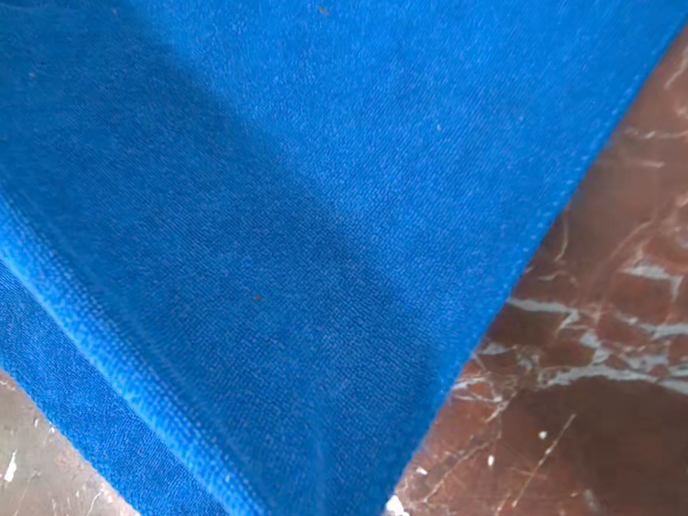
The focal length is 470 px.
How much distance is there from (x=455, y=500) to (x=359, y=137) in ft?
0.401

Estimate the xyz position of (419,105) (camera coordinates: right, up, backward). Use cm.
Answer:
(2.5, 4.7, -17.3)

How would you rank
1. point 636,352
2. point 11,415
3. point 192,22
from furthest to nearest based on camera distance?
point 11,415, point 192,22, point 636,352

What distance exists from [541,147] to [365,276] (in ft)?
0.238

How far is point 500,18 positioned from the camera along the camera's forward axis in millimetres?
178

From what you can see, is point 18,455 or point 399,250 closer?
point 399,250

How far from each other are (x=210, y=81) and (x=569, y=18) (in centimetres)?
12.4

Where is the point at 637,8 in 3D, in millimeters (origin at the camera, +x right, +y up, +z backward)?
(96, 75, -177)

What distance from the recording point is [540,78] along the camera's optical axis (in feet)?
0.575

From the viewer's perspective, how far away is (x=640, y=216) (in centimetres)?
16.5

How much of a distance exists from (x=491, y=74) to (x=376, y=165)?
49 millimetres

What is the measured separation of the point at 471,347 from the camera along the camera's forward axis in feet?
0.518

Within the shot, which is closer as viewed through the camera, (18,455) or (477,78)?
(477,78)

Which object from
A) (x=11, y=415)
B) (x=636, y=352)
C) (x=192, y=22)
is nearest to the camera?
(x=636, y=352)

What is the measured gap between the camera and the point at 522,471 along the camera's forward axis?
0.158m

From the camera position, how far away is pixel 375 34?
0.177 m

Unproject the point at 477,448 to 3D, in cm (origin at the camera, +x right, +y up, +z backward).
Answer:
(4.6, -6.2, -16.2)

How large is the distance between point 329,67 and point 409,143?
38 millimetres

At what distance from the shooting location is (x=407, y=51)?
17.6 cm

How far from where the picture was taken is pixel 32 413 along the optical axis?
0.201 m

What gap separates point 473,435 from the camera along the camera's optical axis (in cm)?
16.3

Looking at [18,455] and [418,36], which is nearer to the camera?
[418,36]

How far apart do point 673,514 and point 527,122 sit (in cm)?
12.6
